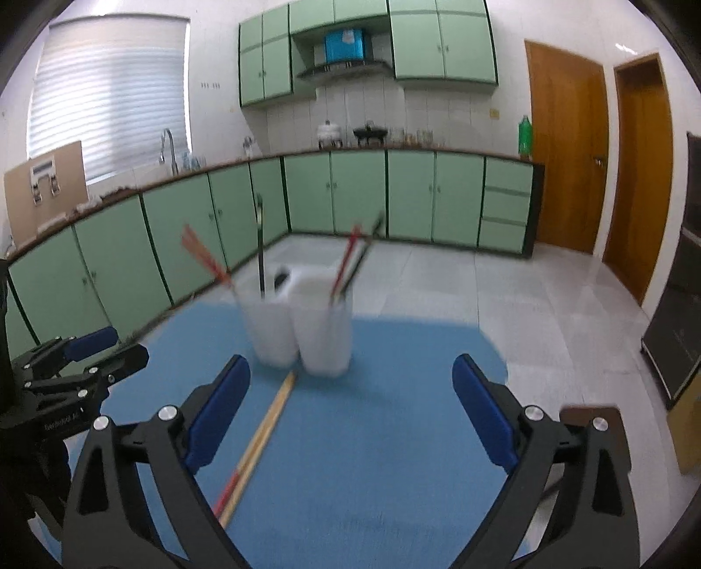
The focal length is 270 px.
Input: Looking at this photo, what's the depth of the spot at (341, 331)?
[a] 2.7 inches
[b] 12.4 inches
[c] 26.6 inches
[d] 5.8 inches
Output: [b]
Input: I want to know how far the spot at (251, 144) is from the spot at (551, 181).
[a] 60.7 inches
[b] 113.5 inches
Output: [b]
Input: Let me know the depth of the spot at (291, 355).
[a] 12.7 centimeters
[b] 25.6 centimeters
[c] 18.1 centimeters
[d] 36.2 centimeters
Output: [d]
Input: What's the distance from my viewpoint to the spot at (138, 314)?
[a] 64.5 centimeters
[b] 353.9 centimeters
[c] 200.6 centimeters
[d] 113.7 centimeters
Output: [d]
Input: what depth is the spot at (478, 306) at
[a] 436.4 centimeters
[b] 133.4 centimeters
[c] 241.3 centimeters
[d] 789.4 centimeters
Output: [b]
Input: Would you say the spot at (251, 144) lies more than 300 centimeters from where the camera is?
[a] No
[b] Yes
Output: [a]
